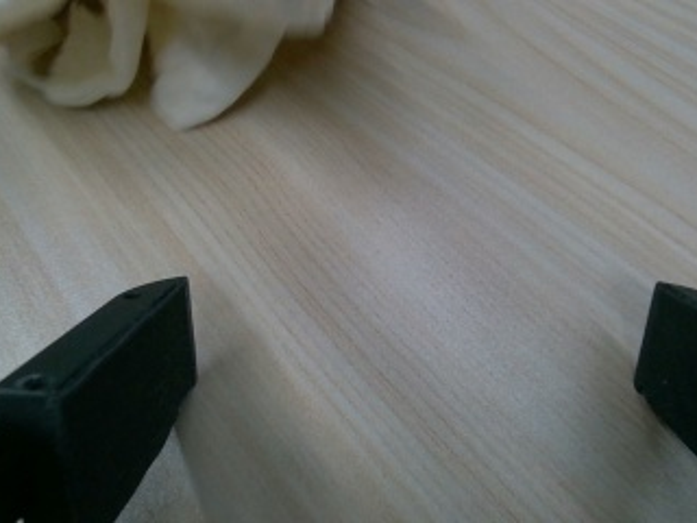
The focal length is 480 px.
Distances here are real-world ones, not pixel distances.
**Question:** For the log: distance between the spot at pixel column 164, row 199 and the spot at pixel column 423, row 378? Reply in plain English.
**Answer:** Around 7.7 cm.

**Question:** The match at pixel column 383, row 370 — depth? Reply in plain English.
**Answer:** I'd need a view that shows the match, and this one doesn't.

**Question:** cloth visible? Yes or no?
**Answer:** Yes.

